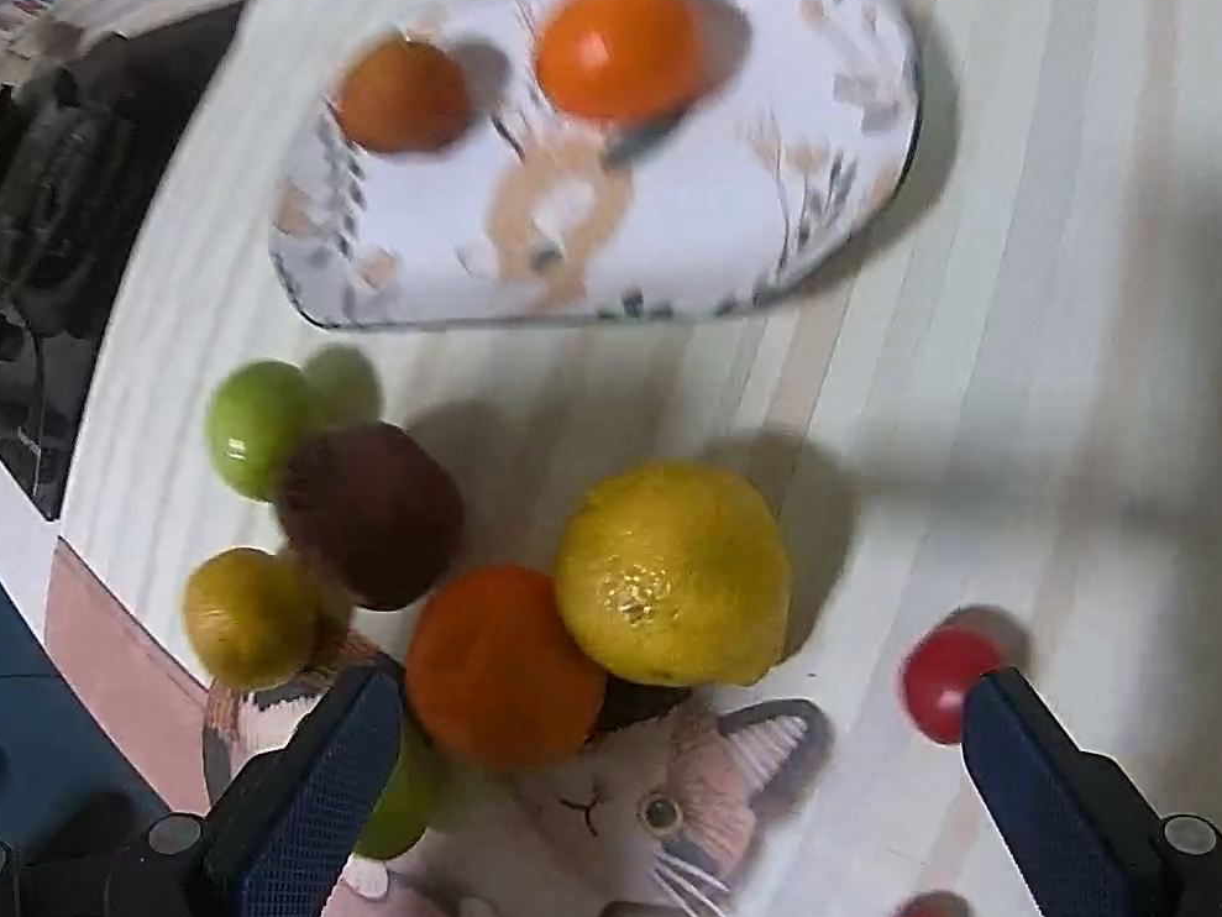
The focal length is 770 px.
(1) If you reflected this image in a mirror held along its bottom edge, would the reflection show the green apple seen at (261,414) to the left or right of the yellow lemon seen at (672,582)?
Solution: left
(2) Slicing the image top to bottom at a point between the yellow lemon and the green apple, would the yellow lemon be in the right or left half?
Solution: right
